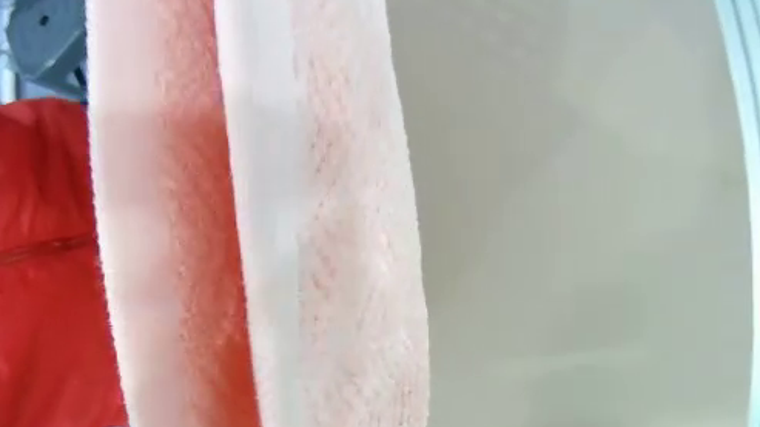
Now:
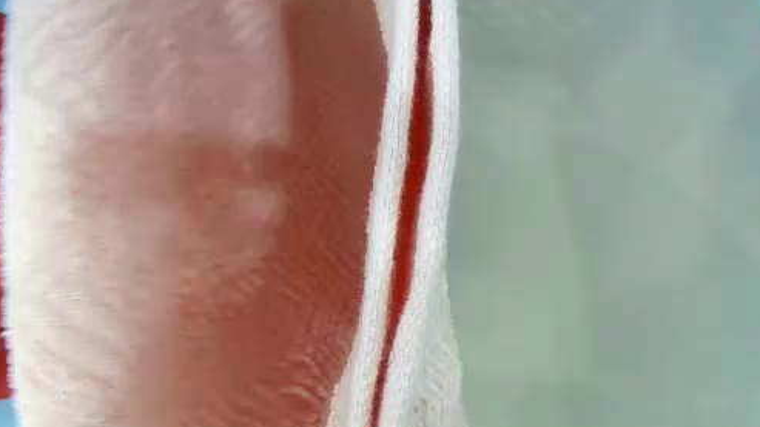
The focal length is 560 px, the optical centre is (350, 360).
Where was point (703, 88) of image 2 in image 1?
[647, 53]
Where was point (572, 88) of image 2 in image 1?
[510, 68]
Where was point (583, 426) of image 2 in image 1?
[551, 410]
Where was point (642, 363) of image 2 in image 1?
[605, 341]
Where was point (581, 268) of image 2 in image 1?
[534, 251]
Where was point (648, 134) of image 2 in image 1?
[592, 107]
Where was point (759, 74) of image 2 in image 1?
[706, 33]
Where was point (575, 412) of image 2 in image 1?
[541, 396]
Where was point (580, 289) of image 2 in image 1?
[534, 271]
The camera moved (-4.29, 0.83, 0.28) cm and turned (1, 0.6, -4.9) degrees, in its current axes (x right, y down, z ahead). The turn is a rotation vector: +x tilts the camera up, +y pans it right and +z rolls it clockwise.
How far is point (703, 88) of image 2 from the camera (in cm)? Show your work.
In image 1: (647, 53)
Lens distortion: too large to triangulate
Estimated depth ≈ 39.4 cm
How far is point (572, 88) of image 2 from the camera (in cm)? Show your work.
In image 1: (510, 68)
Lens distortion: too large to triangulate
Estimated depth ≈ 43.3 cm
